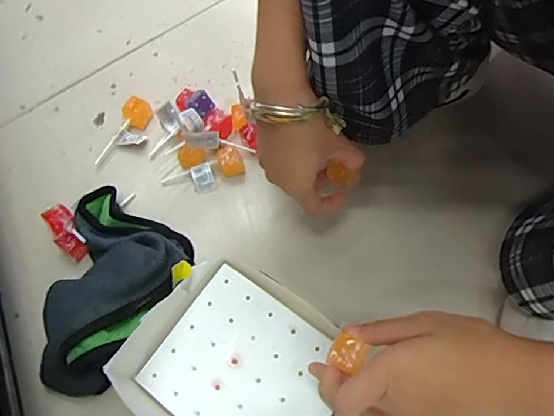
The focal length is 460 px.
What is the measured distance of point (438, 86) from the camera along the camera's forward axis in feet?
1.385

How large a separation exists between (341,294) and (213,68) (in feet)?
1.051

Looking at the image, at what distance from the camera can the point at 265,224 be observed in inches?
18.73

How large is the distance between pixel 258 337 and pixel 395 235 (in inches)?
6.89

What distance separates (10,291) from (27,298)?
0.020 meters

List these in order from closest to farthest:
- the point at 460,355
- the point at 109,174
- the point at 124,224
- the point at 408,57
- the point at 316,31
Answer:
the point at 460,355 < the point at 316,31 < the point at 408,57 < the point at 124,224 < the point at 109,174

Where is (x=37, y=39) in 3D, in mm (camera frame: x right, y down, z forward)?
(-322, -226, 612)

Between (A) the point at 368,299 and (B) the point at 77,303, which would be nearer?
(B) the point at 77,303

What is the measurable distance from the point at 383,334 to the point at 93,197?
0.321 metres

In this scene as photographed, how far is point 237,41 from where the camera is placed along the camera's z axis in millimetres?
582

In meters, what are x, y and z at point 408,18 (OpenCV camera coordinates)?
(0.088, -0.127, 0.307)

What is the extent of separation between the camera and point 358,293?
1.435 ft

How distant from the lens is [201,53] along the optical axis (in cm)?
57.8

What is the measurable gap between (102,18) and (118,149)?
0.221 m

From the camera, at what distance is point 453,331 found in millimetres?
280

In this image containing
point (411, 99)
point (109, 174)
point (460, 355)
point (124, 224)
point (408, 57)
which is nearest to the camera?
point (460, 355)

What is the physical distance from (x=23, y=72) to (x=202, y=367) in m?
0.451

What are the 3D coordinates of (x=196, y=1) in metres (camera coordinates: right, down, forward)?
(-0.109, -0.281, 0.621)

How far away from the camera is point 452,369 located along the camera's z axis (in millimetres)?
270

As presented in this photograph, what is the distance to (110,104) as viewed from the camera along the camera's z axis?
560mm

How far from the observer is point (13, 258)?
0.462 metres

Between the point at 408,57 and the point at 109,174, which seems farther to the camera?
the point at 109,174

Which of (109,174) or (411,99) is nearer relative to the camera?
(411,99)
